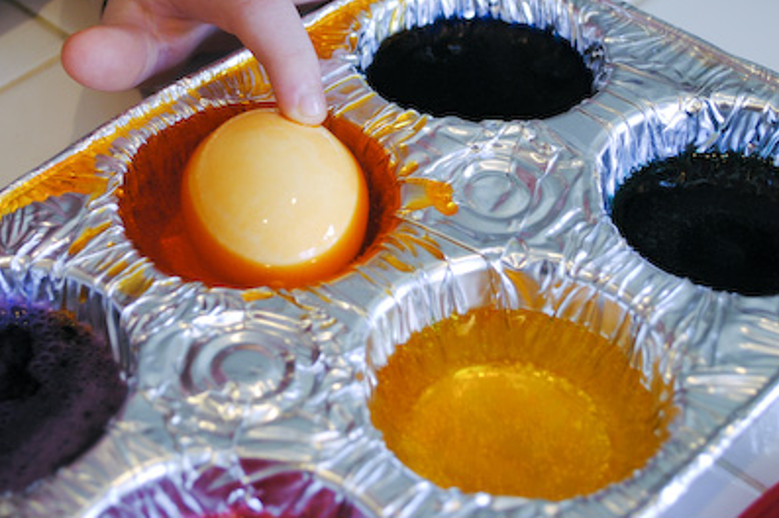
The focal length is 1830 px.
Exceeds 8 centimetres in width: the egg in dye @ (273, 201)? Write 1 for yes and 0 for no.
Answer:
0
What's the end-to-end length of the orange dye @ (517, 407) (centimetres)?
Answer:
6.6
